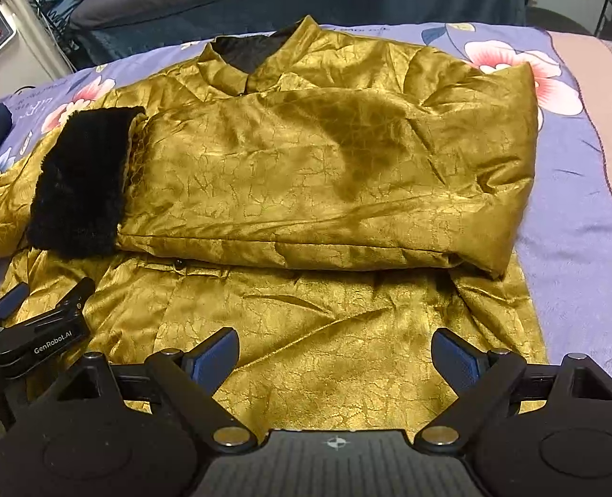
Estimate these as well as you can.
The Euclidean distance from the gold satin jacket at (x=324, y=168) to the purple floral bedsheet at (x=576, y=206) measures 19.7 cm.
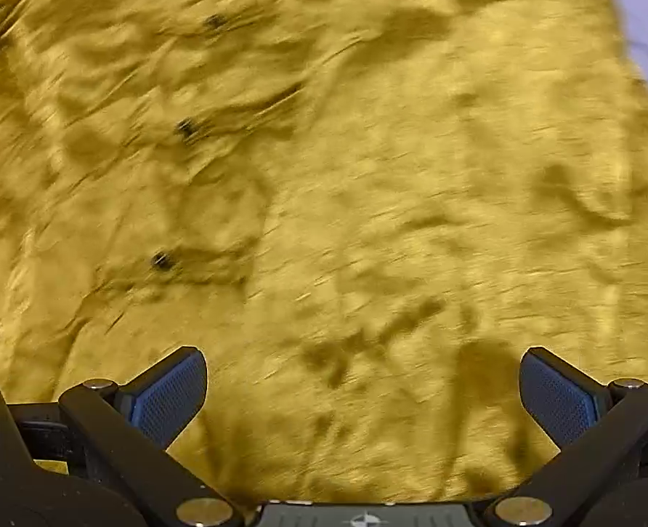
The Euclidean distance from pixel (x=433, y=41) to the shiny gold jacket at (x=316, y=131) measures 7.5 cm.
